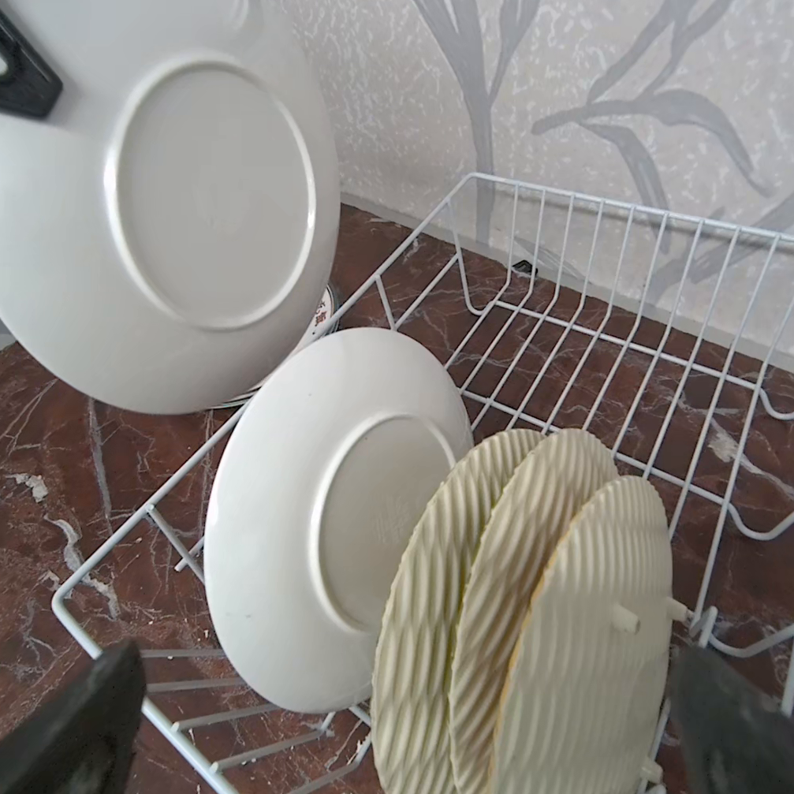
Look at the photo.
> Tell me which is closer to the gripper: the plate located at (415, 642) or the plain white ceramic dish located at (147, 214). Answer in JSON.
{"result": "plate"}
